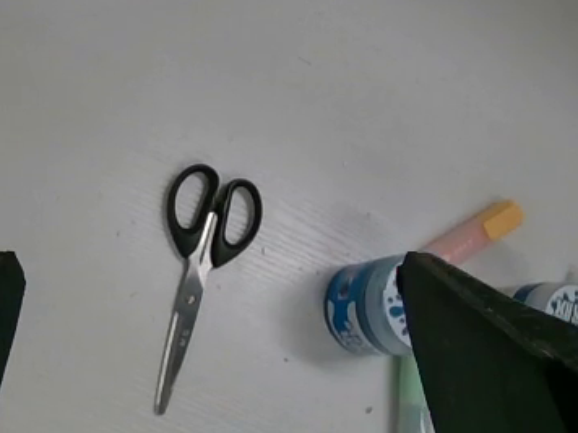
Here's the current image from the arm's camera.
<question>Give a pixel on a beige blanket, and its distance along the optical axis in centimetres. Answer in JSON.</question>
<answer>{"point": null, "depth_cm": null}</answer>
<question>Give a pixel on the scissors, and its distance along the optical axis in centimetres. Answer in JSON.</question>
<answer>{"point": [203, 260], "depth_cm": 40.3}</answer>
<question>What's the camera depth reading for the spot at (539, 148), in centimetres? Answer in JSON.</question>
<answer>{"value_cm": 55.6}</answer>
